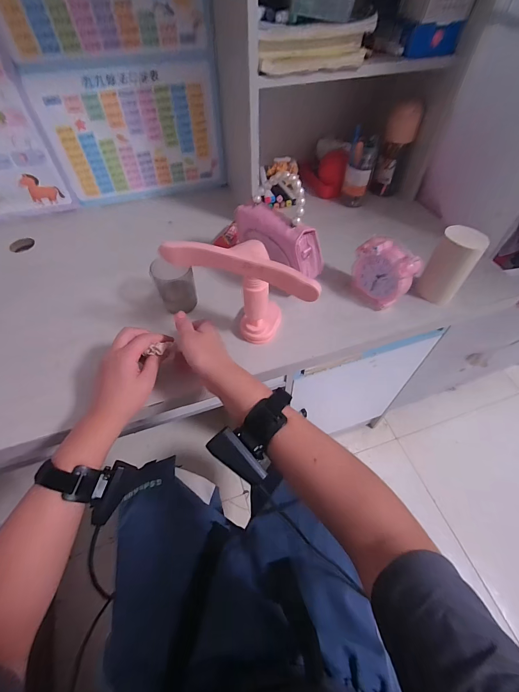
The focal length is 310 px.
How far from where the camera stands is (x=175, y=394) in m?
0.464

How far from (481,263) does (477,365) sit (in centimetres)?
59.4

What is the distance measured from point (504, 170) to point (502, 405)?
1025 mm

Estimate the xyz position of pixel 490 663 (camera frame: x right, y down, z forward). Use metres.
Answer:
(0.138, 0.190, 0.186)

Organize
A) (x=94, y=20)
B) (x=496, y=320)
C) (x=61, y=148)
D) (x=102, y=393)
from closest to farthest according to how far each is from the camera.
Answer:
(x=102, y=393), (x=94, y=20), (x=61, y=148), (x=496, y=320)

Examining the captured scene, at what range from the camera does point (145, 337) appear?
0.418 m

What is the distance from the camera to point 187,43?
573mm

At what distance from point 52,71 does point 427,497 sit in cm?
142.1

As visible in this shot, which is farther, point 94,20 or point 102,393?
point 94,20

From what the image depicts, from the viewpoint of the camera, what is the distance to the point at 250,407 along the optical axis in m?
0.331

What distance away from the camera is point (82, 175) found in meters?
0.679

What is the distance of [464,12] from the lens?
1.639 ft

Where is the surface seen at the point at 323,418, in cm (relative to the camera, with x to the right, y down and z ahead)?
(23.7, 26.9, 115.4)

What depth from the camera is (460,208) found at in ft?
2.113

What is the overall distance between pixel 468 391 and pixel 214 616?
1.169 metres

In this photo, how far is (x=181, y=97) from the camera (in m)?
0.632

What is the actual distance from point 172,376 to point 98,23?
60.4cm

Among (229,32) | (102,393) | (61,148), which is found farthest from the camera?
(61,148)

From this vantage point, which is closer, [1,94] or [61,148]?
[1,94]

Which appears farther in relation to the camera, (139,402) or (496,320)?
(496,320)

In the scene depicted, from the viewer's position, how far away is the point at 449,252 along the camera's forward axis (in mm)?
490

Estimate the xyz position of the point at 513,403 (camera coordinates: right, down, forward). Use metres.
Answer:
(0.990, 0.224, 1.212)

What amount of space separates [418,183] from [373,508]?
725mm
